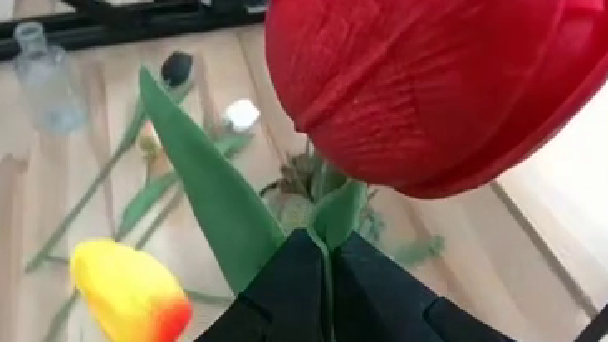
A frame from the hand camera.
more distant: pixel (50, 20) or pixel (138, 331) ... pixel (50, 20)
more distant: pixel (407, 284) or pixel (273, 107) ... pixel (273, 107)
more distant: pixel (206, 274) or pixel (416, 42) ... pixel (206, 274)
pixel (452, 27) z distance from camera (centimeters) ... 7.7
